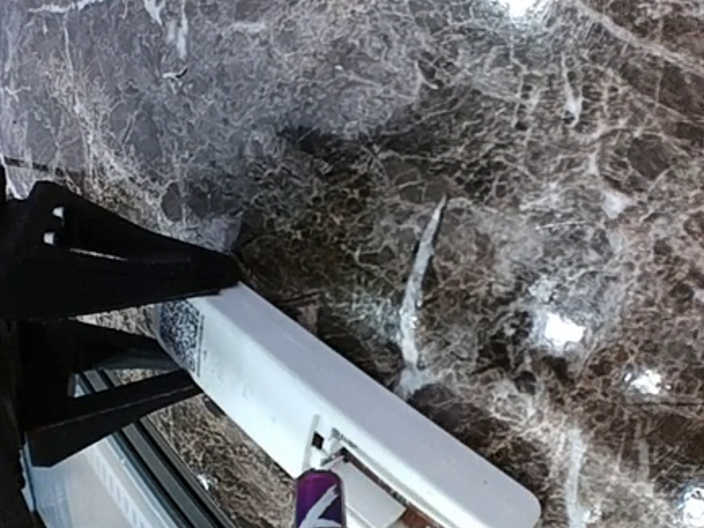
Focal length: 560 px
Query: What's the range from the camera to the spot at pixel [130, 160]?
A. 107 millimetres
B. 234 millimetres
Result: B
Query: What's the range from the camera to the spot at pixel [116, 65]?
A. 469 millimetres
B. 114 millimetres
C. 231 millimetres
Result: C
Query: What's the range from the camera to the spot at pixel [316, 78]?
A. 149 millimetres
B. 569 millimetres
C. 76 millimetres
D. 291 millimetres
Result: A
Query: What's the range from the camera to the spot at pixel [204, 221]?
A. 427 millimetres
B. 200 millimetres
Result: B
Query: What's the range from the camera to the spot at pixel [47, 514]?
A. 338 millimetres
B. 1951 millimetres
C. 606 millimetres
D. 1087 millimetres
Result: C
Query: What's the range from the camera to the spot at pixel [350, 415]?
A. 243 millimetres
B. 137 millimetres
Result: B
